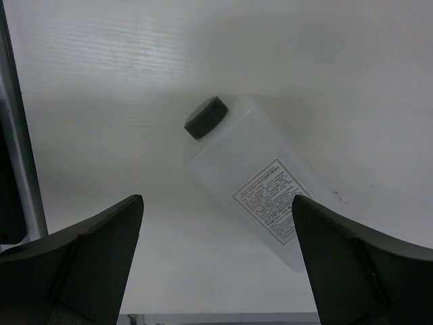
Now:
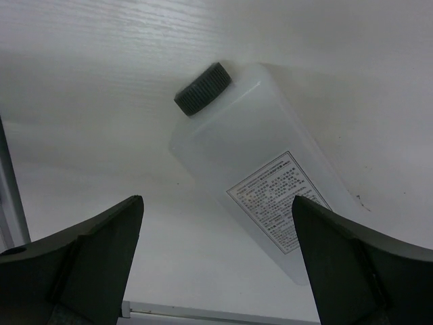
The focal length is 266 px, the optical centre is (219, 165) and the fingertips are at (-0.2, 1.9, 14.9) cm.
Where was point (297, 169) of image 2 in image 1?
[285, 172]
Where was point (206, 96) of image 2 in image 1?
[210, 124]
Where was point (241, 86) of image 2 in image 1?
[236, 113]
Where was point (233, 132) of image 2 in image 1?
[233, 148]
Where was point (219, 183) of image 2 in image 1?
[225, 189]
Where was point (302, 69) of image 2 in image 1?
[280, 96]
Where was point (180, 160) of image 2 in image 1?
[193, 174]
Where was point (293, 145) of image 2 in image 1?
[280, 154]
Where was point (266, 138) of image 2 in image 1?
[260, 150]
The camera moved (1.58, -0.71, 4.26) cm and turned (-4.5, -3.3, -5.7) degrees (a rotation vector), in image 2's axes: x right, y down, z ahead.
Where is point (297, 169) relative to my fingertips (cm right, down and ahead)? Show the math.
In image 1: (285, 172)
Lens distortion: small, but there's too little parallax to triangulate reliably
Depth by eye: about 15.9 cm
Right of the camera = (x - centre x) * depth / focal length = (297 - 219) * 15.9 / 266 = 4.7 cm
Down from the camera = (y - centre y) * depth / focal length = (169 - 165) * 15.9 / 266 = 0.2 cm
From the fingertips = (right, down, depth) - fingertips = (4.7, 0.2, 15.9) - (-0.2, 1.9, 14.9) = (4.9, -1.7, 1.0) cm
Between the fingers? no
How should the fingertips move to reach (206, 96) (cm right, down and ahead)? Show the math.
In image 1: (210, 124)
Lens distortion: small
Corrected for the turn = (210, 124) rotated by (4.5, 3.3, 5.7) degrees = (231, 102)
Shift in x = 231 - 206 = 25 px
Pixels from centre = 231 - 219 = 12 px
Depth = (focal length * move right - pixels from centre * move ahead) / shift = (266 * 1.58 - 12 * 4.26) / 25 = (420.28 - 51.12) / 25 = 369.16 / 25 = 14.8 cm
Right of the camera = (x - centre x) * depth / focal length = (206 - 219) * 14.8 / 266 = -0.7 cm
Down from the camera = (y - centre y) * depth / focal length = (96 - 165) * 14.8 / 266 = -3.8 cm
From the fingertips = (right, down, depth) - fingertips = (-0.7, -3.8, 14.8) - (-0.2, 1.9, 14.9) = (-0.5, -5.7, -0.1) cm
Between the fingers? no
